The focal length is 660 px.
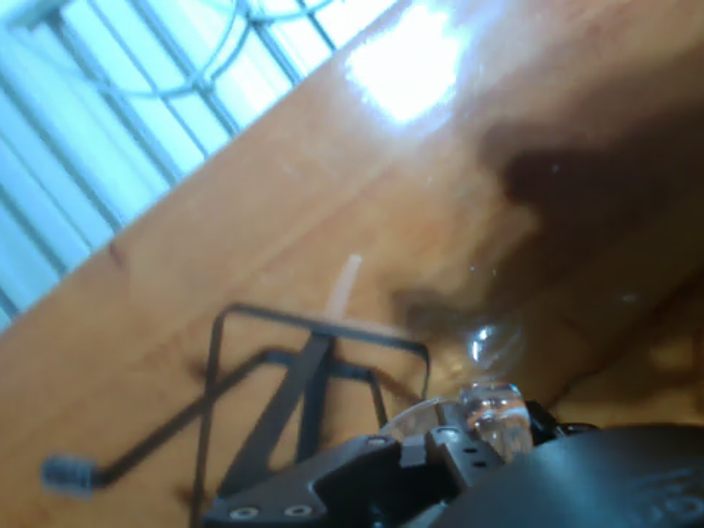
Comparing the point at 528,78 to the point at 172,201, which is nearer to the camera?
the point at 528,78

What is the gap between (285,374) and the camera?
15.33 inches

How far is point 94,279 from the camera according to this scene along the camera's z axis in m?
0.395

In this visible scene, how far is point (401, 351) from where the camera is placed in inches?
14.80

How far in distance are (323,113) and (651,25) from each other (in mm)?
168

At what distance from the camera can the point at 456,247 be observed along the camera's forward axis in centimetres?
35.8

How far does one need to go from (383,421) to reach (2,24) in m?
0.295

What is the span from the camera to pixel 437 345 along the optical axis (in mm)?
372

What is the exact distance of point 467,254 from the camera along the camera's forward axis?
35.8cm

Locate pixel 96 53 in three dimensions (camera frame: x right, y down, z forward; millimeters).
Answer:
(-138, -114, 367)

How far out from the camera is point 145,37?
0.361m

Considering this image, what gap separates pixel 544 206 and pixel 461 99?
71 mm

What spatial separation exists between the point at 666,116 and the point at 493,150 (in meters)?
0.086

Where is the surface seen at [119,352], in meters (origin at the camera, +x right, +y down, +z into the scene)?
(-0.139, 0.053, 0.403)

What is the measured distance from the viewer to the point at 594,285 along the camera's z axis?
352mm

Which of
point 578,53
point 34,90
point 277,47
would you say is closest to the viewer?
point 578,53

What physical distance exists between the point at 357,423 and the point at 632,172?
20.6 centimetres

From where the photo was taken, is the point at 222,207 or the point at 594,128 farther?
the point at 222,207

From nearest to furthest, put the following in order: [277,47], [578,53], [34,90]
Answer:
[578,53] → [277,47] → [34,90]

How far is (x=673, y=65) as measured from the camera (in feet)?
1.055

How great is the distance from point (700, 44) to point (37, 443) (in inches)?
17.31

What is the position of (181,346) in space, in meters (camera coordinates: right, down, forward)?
(-0.101, 0.049, 0.396)
